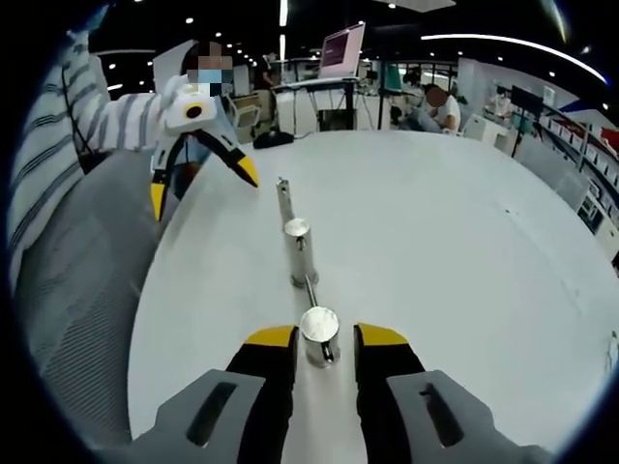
Let me check the distance from the surface at (224,237) to the end pin near (319,330).
Answer:
The segment joining the surface at (224,237) and the end pin near (319,330) has a length of 19.0 centimetres.
Let me check the distance from the surface at (428,77) to the surface at (387,266).
Answer:
The segment joining the surface at (428,77) and the surface at (387,266) has a length of 593.2 centimetres.
Let me check the distance from the surface at (172,162) to the surface at (233,276).
Answer:
The segment joining the surface at (172,162) and the surface at (233,276) has a length of 19.1 centimetres.
